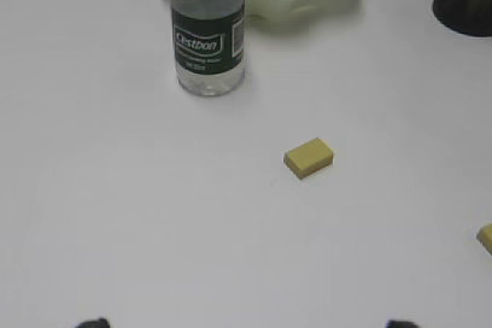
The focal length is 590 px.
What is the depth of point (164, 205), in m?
0.428
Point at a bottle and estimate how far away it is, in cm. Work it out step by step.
Pixel: (208, 21)
Opposite edges: (171, 16), (245, 16)
Size in pixels = 245 − 171 = 74 px
True size ≈ 5.6 cm
Depth = focal length × true size ÷ size in pixels = 590 × 5.6 ÷ 74 = 44.6 cm
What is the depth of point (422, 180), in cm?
44.7
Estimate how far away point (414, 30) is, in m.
0.561
